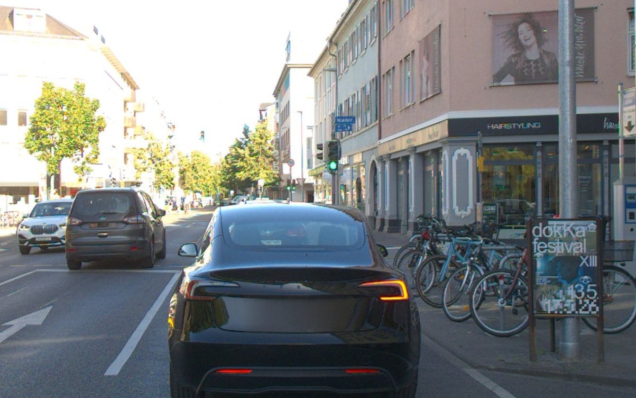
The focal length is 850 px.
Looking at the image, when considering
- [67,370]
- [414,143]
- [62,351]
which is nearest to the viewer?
[67,370]

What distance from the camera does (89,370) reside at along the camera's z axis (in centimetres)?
753

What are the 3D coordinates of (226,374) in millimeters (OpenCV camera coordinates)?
(-576, 1042, 5313)

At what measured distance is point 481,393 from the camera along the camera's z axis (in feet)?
22.6

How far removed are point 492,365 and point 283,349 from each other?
10.1ft

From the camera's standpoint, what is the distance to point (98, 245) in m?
17.3

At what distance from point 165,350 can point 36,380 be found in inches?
67.4

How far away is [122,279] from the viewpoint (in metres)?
16.0

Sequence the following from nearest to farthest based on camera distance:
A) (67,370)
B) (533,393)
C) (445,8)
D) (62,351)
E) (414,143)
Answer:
(533,393), (67,370), (62,351), (445,8), (414,143)

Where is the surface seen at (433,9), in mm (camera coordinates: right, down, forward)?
(3903, -6126, 29329)

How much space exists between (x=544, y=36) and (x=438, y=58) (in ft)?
11.8

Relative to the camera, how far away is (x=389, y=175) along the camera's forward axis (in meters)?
37.1

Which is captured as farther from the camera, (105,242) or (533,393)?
(105,242)

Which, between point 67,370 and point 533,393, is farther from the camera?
point 67,370

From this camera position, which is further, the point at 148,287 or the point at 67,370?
the point at 148,287

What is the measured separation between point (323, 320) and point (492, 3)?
2281cm

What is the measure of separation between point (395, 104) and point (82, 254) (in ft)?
69.9

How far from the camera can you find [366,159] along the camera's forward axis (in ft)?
143

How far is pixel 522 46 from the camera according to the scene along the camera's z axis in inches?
1045

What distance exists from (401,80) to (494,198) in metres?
6.71

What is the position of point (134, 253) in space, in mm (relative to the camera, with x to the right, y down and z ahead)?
(-3818, 1081, 17530)

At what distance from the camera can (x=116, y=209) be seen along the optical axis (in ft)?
57.4

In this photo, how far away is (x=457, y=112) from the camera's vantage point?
27016mm
